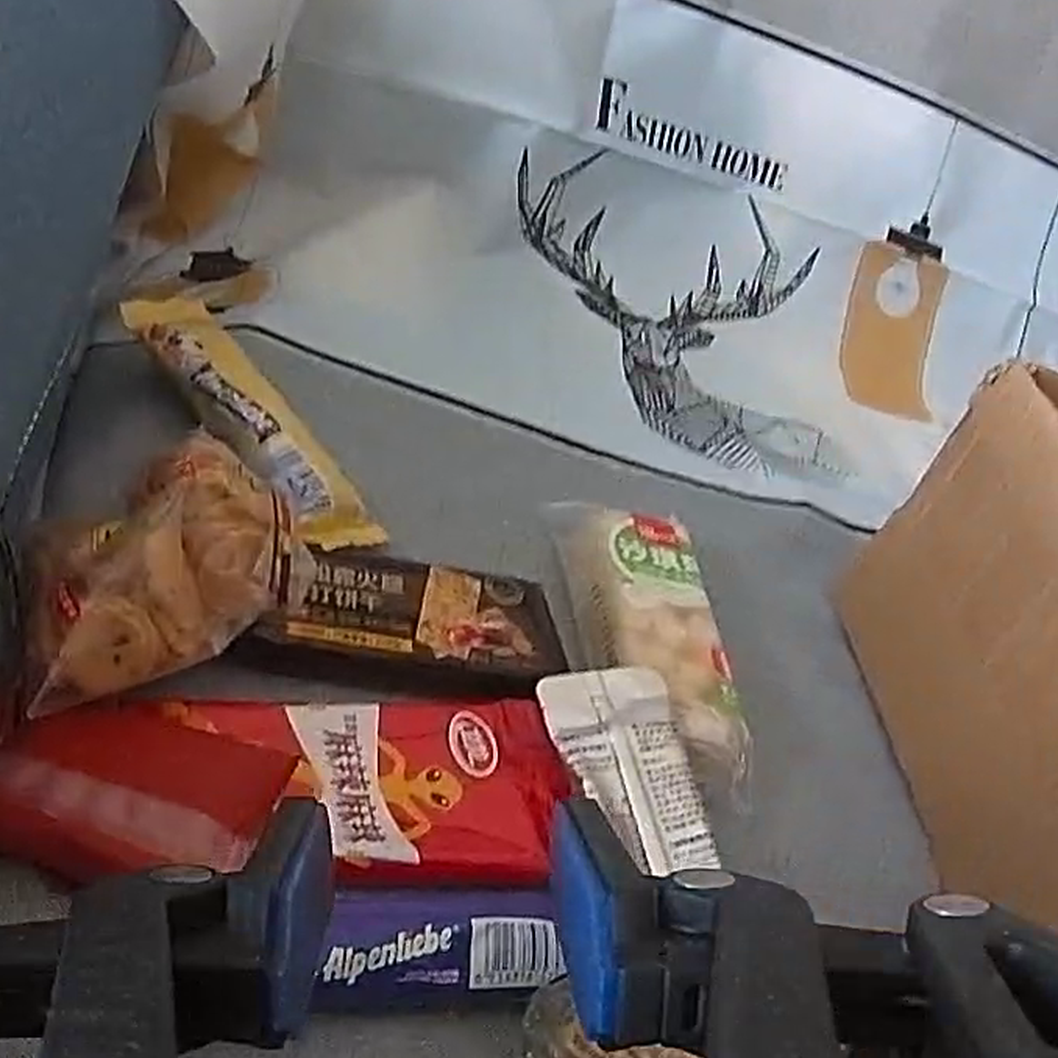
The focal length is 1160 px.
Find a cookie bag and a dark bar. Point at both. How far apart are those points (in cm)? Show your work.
Cookie bag: at (156, 579), depth: about 28.1 cm
Dark bar: at (414, 614), depth: about 34.7 cm
Difference in the image plane: about 6.3 cm
Depth difference = 34.7 - 28.1 = 6.6 cm
Straight-line distance = sqrt(difference in the image plane^2 + depth difference^2) = sqrt(6.3^2 + 6.6^2) = 9.1 cm
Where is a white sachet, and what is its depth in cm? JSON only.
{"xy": [632, 759], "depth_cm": 31.4}
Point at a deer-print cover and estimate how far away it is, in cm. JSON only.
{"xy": [718, 158], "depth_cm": 59.9}
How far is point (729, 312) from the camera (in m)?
0.624
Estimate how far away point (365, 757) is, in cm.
30.5
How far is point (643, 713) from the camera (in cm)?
32.7
